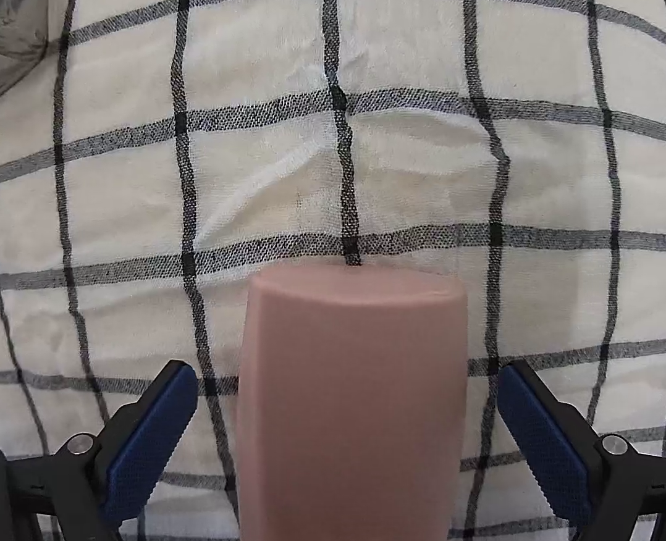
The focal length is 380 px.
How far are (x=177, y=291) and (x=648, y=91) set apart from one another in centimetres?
22.3

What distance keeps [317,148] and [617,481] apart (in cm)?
12.9

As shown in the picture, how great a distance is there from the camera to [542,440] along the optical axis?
0.261 feet

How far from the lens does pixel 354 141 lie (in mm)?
125

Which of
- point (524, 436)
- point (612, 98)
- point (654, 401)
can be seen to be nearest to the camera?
point (524, 436)

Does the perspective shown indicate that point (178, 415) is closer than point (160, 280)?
Yes

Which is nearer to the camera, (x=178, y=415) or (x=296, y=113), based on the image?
(x=178, y=415)

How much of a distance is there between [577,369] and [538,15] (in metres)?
0.154

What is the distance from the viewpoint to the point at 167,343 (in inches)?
5.63

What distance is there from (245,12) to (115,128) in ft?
0.221

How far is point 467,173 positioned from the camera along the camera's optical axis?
0.126m

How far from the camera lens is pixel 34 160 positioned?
0.127m

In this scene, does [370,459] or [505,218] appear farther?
[505,218]

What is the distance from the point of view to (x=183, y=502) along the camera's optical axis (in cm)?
16.3

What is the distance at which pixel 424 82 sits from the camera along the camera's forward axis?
0.395 ft

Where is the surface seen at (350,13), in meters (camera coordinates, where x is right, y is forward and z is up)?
(0.006, 0.115, 0.093)

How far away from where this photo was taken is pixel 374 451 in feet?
0.321

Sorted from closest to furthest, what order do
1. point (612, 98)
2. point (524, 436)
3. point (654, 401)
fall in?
point (524, 436) → point (612, 98) → point (654, 401)

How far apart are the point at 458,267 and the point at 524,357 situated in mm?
51

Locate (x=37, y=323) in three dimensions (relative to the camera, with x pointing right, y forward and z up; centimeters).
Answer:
(-14.4, 14.3, -2.7)

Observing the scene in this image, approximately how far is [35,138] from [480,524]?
29.3 centimetres

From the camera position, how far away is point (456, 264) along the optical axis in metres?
0.134

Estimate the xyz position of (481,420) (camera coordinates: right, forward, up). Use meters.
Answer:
(0.064, 0.148, -0.066)
